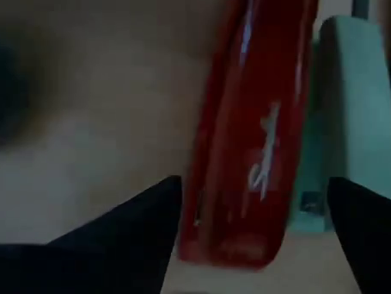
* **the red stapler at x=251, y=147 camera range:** 0.112 meters
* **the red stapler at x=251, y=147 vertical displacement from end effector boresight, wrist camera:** up: 0.013 meters
